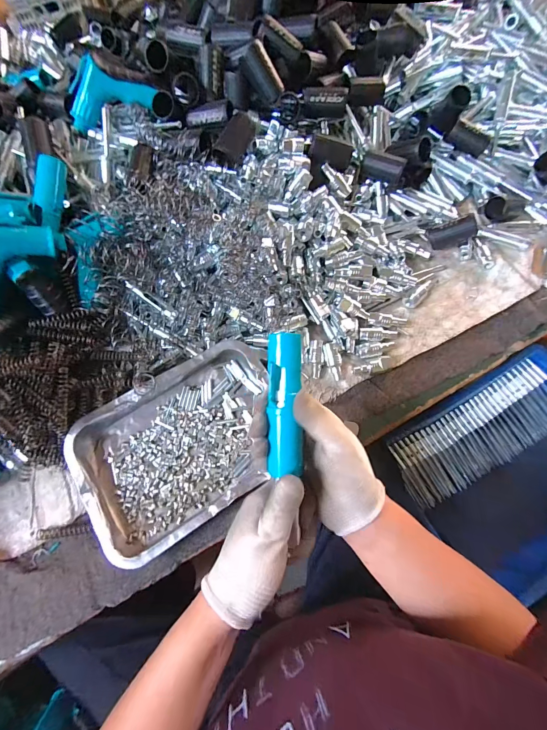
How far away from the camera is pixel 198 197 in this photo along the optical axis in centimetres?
42.5

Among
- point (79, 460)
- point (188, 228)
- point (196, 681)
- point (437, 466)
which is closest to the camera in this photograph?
point (196, 681)

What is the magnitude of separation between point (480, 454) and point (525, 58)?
682mm

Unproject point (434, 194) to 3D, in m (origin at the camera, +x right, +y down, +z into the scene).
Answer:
(0.258, -0.273, 0.503)

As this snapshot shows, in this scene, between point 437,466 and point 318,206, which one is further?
point 437,466

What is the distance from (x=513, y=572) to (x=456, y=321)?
1.301 feet

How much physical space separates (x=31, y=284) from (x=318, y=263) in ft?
1.176

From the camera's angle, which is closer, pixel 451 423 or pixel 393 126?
pixel 393 126

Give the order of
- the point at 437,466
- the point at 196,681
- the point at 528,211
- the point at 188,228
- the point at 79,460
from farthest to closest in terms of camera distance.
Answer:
the point at 437,466
the point at 528,211
the point at 188,228
the point at 79,460
the point at 196,681

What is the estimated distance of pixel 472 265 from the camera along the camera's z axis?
0.485 m

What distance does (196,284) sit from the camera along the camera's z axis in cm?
44.0

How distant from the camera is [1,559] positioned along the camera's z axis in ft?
1.201

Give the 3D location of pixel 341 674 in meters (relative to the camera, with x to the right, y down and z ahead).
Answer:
(0.051, 0.233, 0.237)

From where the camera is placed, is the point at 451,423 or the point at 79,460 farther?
the point at 451,423

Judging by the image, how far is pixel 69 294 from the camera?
0.402 m

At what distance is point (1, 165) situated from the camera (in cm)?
42.7

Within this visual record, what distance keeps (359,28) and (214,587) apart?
30.48 inches

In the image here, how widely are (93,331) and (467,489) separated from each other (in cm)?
70.0

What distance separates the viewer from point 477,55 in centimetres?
48.9

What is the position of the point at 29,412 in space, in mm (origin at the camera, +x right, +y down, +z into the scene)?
(-278, 54, 359)

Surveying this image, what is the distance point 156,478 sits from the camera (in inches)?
15.41

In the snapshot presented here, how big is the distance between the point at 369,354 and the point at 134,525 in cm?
36.2

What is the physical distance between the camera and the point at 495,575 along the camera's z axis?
49.1 centimetres
